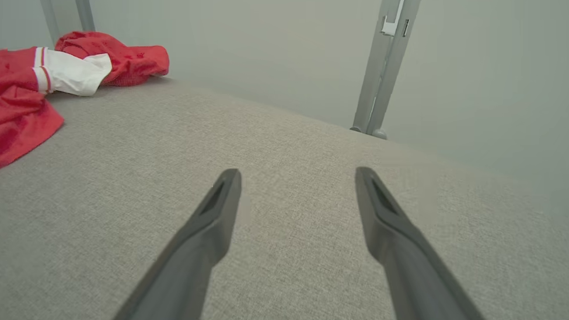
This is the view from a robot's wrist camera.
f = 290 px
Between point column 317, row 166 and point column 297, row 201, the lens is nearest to point column 297, row 201.
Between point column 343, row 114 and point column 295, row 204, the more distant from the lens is point column 343, row 114.
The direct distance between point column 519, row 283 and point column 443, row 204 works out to 9.3cm.
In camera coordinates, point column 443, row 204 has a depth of 29.5cm.
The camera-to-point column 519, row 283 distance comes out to 22.1cm.
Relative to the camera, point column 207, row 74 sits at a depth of 86.5cm.
